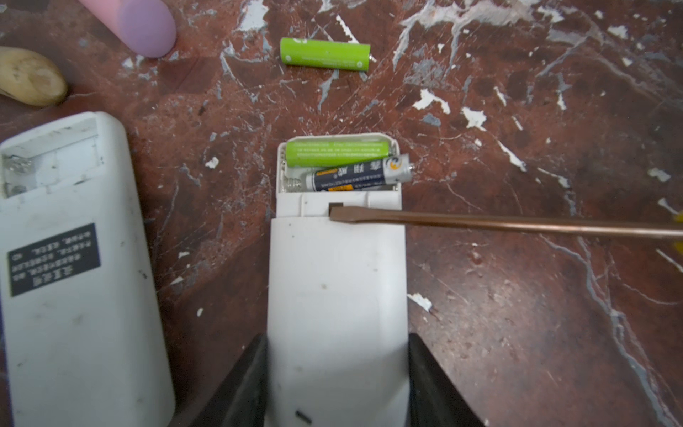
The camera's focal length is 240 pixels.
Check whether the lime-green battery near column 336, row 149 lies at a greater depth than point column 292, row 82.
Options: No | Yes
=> No
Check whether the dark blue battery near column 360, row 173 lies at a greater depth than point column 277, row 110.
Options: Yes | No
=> No
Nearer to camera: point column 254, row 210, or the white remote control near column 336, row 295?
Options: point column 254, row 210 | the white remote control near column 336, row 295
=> the white remote control near column 336, row 295
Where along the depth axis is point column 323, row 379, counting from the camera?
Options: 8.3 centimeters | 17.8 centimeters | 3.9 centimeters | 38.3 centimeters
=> 8.3 centimeters
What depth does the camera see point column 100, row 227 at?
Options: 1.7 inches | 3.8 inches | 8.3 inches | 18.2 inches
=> 3.8 inches
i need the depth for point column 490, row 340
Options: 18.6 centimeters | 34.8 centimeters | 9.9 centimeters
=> 9.9 centimeters
